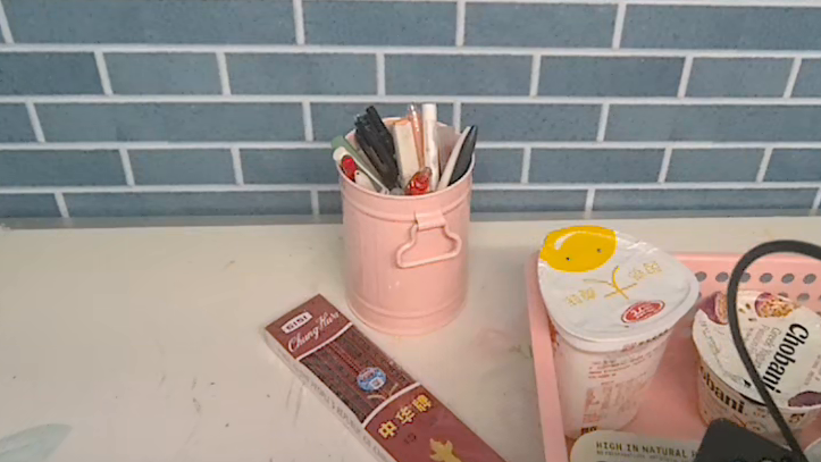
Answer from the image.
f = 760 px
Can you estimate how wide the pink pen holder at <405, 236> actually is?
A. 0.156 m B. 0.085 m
B.
